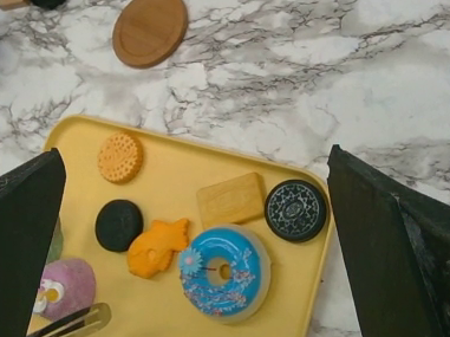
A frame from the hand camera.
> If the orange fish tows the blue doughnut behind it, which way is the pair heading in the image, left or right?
left
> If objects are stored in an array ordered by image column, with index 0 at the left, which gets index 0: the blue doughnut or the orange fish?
the orange fish
